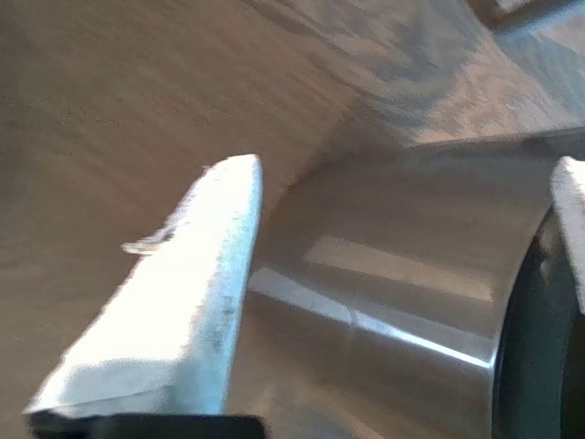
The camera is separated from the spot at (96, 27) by 45.2 centimeters.
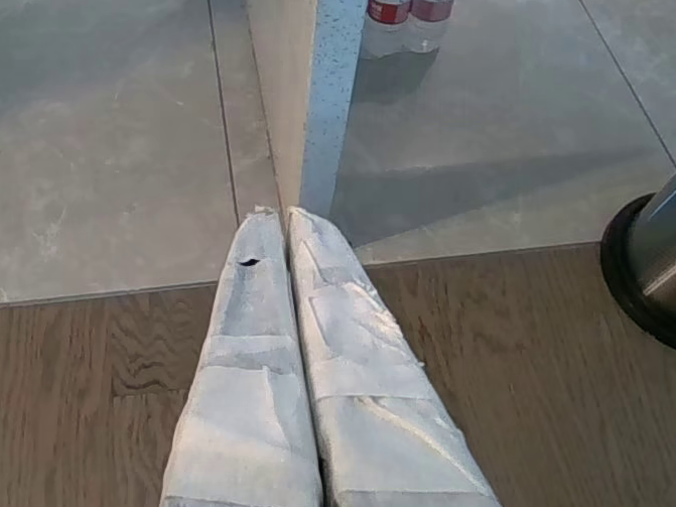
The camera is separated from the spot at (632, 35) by 114.7 centimeters.
